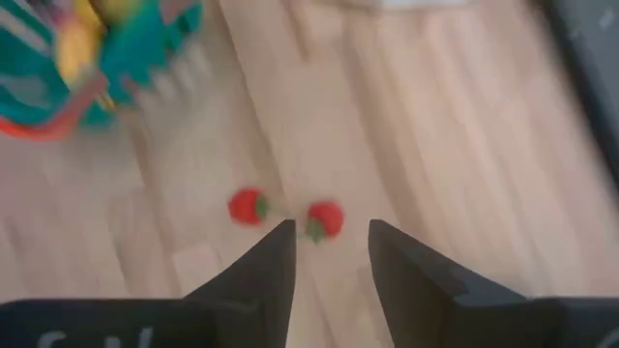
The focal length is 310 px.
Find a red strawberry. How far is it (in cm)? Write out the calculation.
Location: (248, 204)
Edge pixels: (235, 220), (262, 193)
Size in the image = sqrt((262 - 235)^2 + (220 - 193)^2) = 38 px
True size ≈ 3.8 cm
Depth = focal length * true size / size in the image = 310 * 3.8 / 38 = 31.0 cm
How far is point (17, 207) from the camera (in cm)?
31.9
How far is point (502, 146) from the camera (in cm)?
38.1
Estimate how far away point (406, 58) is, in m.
0.382
